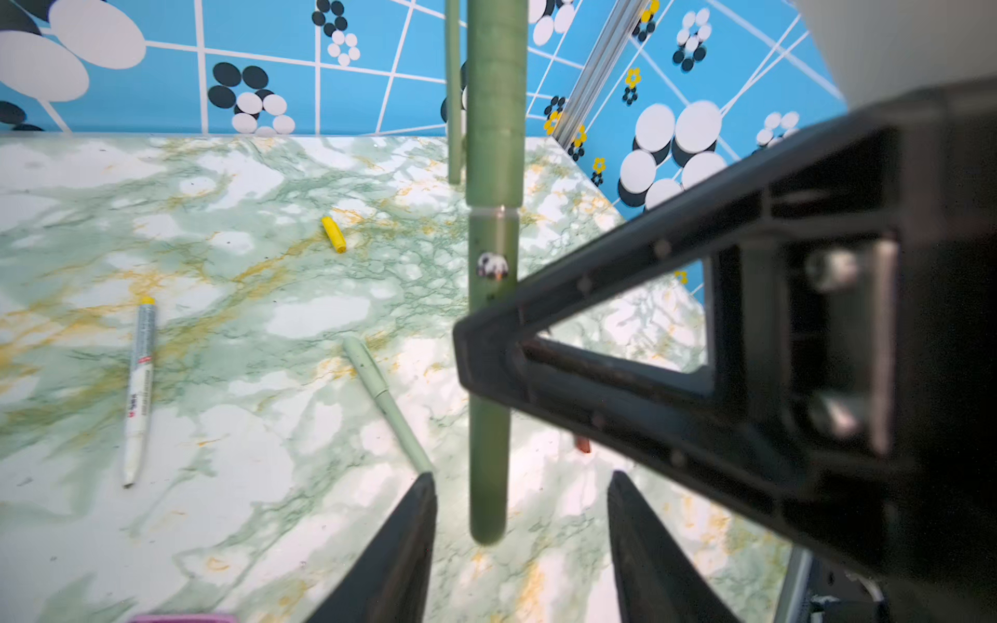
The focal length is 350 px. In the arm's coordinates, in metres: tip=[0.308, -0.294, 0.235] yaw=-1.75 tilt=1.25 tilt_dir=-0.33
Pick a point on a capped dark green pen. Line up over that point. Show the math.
Capped dark green pen: pixel (488, 474)
Spot straight below the gripper: (517, 490)
Error right in the picture ~ -0.010 m
Error up in the picture ~ 0.001 m
Picture right, in the arm's axes = (cos(yaw), sin(yaw)) = (cos(-1.75), sin(-1.75)) = (-0.178, -0.984)
Picture up, in the arm's axes = (-sin(yaw), cos(yaw)) = (0.984, -0.178)
Move = error right * picture right + error up * picture up = -0.010 * (-0.178, -0.984) + 0.001 * (0.984, -0.178) = (0.003, 0.010) m
New position = tip + move = (0.308, -0.294) + (0.003, 0.010) = (0.311, -0.284) m
Length of the move = sqrt(0.003**2 + 0.010**2) = 0.010 m
Already lined up (within 0.02 m)? 0.010 < 0.02, so yes
